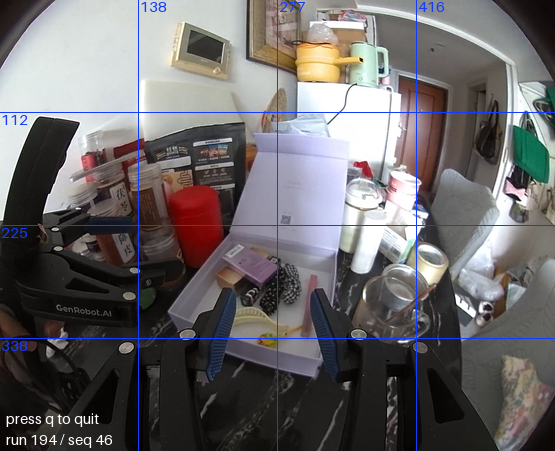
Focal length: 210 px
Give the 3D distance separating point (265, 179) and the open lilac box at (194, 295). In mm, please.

290

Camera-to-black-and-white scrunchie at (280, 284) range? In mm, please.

368

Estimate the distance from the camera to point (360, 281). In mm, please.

405

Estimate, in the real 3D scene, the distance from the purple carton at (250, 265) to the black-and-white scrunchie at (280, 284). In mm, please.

63

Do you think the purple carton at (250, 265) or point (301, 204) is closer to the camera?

purple carton at (250, 265)

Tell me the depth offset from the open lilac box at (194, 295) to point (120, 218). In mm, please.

-153

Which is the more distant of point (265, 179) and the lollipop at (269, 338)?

point (265, 179)

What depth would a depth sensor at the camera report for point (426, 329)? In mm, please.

225

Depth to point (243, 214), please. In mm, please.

449

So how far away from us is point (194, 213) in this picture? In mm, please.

362

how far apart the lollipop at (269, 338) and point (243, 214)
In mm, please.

262

